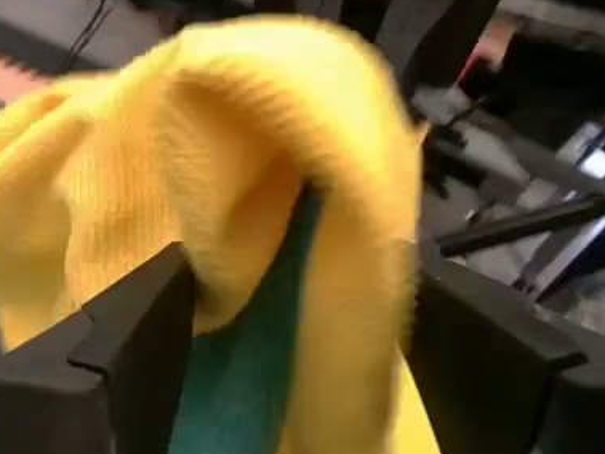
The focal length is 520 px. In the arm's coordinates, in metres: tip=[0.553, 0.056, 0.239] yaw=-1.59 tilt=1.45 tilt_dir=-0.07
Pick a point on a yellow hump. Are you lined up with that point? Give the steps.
Yellow hump: pixel (252, 130)
Going straight down, the gripper lands at: (287, 273)
Error right in the image ≈ -0.021 m
Error up in the image ≈ -0.004 m
Image right, in the arm's axes = (cos(yaw), sin(yaw)) = (cos(-1.59), sin(-1.59)) = (-0.019, -1.000)
Image up, in the arm's axes = (-sin(yaw), cos(yaw)) = (1.000, -0.019)
Move = error right × image right + error up × image up = -0.021 × (-0.019, -1.000) + (-0.004) × (1.000, -0.019) = (-0.004, 0.021) m
Target = tip + move = (0.553, 0.056) + (-0.004, 0.021) = (0.549, 0.077) m
Length of the move = √((-0.004)² + 0.021²) = 0.021 m
Lined up (within 0.02 m)? 0.021 ≥ 0.02, so no
